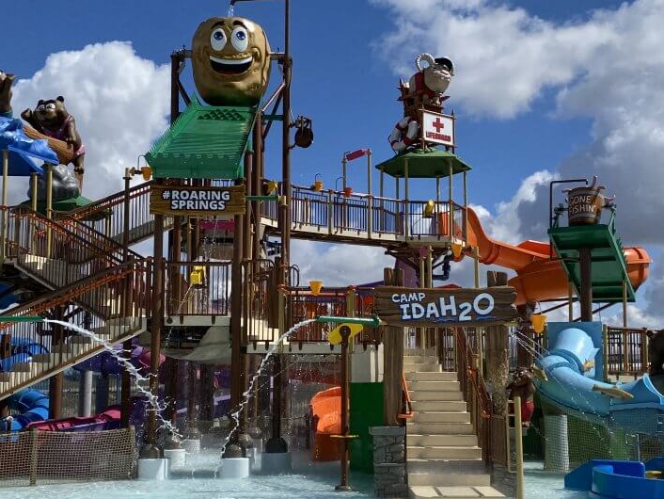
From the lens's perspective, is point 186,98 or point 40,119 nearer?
point 186,98

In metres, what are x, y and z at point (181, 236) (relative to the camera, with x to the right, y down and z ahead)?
(-3.87, -0.32, 22.71)

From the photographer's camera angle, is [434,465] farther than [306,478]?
No

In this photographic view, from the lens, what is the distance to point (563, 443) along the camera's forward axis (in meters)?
17.3

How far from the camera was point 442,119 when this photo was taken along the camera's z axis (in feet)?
97.4

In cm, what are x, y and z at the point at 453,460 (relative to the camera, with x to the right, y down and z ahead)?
(191, 331, 1361)

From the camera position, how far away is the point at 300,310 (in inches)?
687

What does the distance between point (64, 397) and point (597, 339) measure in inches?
961

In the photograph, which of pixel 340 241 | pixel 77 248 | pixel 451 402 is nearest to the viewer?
pixel 451 402

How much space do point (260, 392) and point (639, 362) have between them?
33.0 ft

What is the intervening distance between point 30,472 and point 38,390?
11.9 metres

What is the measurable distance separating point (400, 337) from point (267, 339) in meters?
3.62

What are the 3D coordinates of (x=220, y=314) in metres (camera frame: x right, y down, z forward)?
(-2.23, 1.31, 17.53)

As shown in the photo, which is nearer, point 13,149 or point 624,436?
point 624,436

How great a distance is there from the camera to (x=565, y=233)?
22158 millimetres

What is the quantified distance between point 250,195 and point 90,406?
10.3 meters

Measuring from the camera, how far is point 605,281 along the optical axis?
2641cm

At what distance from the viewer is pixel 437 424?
47.6 feet

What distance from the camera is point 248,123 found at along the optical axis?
1930cm

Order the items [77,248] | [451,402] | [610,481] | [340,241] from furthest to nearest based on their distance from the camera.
[340,241]
[77,248]
[451,402]
[610,481]

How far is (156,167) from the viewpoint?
58.0 feet

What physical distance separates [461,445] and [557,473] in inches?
154

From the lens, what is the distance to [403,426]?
13968mm
